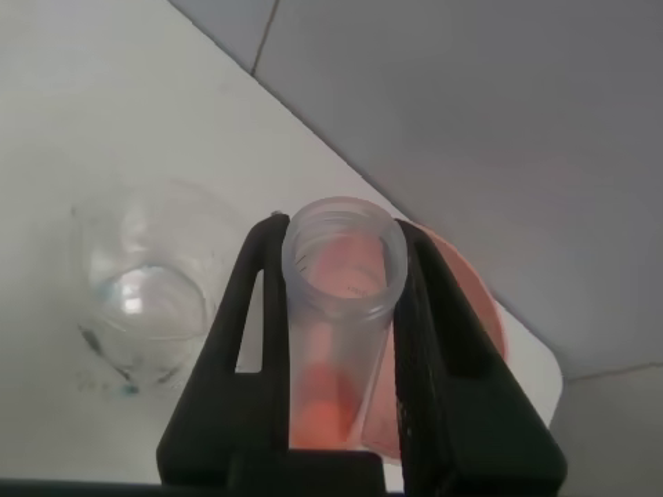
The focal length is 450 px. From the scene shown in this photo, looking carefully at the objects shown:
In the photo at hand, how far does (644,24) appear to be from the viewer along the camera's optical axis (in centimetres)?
23.1

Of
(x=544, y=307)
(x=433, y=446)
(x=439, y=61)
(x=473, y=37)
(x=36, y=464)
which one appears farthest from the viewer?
(x=544, y=307)

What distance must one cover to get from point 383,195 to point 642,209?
0.187 m

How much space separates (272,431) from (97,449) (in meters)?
0.226

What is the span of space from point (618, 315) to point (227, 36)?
388 millimetres

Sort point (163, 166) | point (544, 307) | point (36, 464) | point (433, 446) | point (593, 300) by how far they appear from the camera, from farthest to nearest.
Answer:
point (544, 307) > point (593, 300) > point (163, 166) > point (36, 464) > point (433, 446)

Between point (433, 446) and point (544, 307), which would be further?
point (544, 307)

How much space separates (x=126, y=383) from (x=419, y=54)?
0.920 ft

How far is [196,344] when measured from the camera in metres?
0.286

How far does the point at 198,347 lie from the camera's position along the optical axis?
11.24 inches

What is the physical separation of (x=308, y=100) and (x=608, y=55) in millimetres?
215

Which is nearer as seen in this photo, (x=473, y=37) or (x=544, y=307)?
(x=473, y=37)

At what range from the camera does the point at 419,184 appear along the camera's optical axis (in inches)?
14.70

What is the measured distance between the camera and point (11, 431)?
0.746 feet

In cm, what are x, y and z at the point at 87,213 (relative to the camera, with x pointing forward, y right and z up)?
(29.1, -16.5, 2.4)

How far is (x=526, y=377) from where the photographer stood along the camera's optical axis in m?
0.393

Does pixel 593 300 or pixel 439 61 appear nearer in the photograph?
pixel 439 61

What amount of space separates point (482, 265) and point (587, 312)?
3.34 inches

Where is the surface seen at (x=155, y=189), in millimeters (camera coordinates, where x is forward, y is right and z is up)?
(318, -128, 43)

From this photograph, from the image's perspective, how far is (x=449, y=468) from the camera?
0.066 metres

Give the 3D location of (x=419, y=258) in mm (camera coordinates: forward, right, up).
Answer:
(108, 21, -2)

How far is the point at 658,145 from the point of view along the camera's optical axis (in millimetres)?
261

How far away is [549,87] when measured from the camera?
0.272 m
